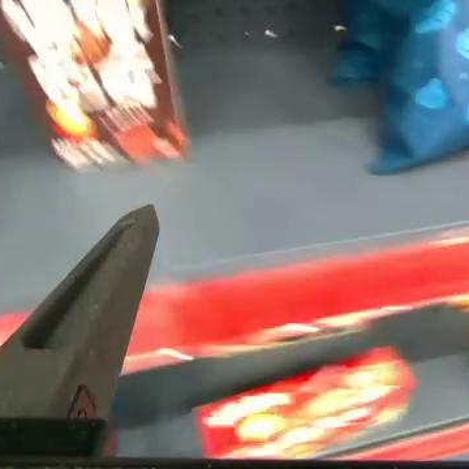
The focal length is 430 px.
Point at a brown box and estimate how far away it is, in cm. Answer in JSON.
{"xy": [89, 46], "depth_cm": 25.8}
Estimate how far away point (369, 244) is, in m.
0.26
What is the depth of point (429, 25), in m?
0.27
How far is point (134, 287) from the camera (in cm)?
10.7
